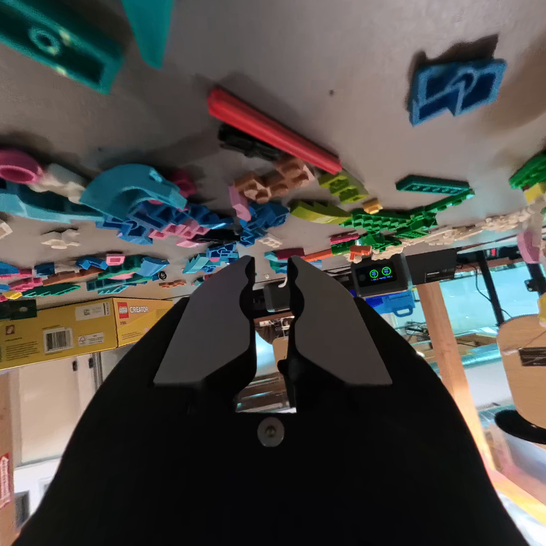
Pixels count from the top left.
farther object (the tabletop @ 295,53 | the small lit screen @ 379,276) - The small lit screen
shallower of point 138,208 and the blue plate @ 455,88 - The blue plate @ 455,88
point 66,436 camera depth - 344.1 cm
lens-to-long red ribbed bar @ 272,133 distance - 5.4 cm
distance from the small lit screen @ 379,276 to the blue plate @ 455,88 - 31.8 cm
the yellow box @ 74,331 depth - 26.4 cm
estimated depth of point 523,162 - 10.7 cm
